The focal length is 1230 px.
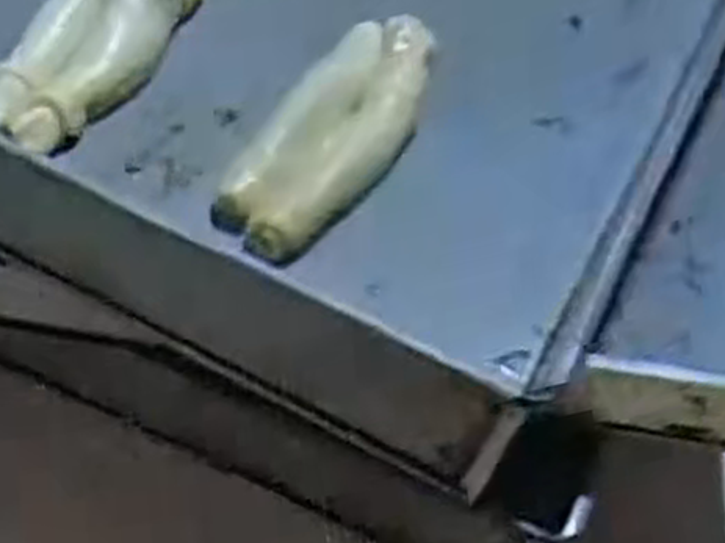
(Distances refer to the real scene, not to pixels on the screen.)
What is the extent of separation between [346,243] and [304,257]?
0.016 meters

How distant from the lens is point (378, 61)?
0.433 metres

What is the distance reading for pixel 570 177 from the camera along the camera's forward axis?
1.391 ft

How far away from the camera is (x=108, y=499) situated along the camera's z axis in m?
0.441

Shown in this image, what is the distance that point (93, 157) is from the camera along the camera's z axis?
1.328ft

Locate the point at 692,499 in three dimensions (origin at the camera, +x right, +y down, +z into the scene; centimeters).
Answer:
(12.1, 8.5, 46.6)

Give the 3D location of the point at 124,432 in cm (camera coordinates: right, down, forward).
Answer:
(-8.8, 5.9, 44.5)

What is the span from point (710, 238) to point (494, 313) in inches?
5.38

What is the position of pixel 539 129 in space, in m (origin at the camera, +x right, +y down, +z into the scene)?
(0.060, -0.048, 0.444)

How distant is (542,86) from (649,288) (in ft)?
0.275

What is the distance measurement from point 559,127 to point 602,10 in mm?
71

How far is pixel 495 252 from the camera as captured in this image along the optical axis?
1.327 feet

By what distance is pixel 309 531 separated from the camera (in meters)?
0.441

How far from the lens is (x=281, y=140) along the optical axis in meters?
0.406

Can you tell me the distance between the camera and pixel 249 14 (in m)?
0.472

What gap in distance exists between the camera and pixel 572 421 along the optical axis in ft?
1.465
